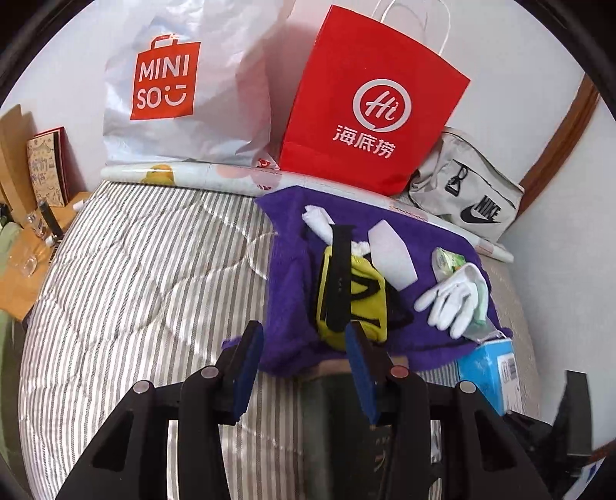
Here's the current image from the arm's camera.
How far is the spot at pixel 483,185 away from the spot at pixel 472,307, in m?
I'd say 0.277 m.

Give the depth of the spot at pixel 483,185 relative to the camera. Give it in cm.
35.1 cm or so.

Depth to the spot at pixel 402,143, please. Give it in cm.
About 30.7 cm from the camera.

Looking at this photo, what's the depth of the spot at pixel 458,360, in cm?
Somewhere near 25.1 cm.

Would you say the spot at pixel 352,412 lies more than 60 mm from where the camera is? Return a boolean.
True

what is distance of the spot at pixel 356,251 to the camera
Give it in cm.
Close to 25.9 cm.

